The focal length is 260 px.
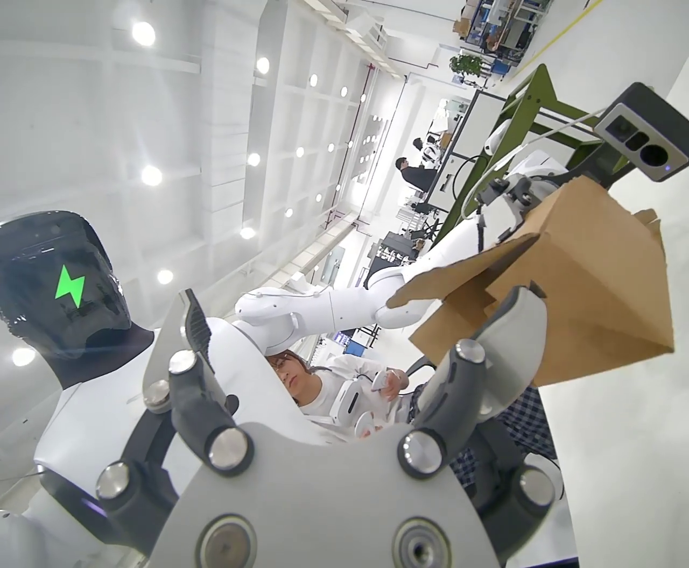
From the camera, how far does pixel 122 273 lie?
3.757 m

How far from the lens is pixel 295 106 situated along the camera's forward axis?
15.944 ft

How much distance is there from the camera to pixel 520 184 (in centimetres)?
20.1

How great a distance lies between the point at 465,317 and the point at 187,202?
4909 millimetres

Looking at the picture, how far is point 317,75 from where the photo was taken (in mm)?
5012

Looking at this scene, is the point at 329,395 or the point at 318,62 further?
the point at 318,62

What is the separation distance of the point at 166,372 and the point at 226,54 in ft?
16.778

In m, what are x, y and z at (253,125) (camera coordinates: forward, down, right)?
(4.597, -2.609, -1.498)

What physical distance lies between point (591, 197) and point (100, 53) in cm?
458.4

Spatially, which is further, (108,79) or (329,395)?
(108,79)

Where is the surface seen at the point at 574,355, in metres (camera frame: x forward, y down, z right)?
(0.134, 0.049, 0.134)

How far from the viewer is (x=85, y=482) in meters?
0.224

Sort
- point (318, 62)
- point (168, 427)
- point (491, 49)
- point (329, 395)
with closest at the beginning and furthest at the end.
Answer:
point (168, 427) < point (329, 395) < point (491, 49) < point (318, 62)

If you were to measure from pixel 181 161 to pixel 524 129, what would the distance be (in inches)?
179.43

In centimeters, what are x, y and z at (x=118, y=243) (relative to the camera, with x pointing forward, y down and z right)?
(358.2, -35.9, -314.3)

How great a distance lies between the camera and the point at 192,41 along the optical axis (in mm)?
3449

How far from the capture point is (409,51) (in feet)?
17.066

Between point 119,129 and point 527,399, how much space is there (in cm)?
468.0

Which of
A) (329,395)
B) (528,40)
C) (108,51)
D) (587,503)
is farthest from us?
(528,40)

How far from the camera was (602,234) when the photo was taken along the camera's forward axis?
0.131 m

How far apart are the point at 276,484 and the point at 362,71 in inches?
303.84

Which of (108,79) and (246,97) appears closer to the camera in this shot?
(108,79)

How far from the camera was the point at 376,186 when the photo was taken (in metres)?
6.354
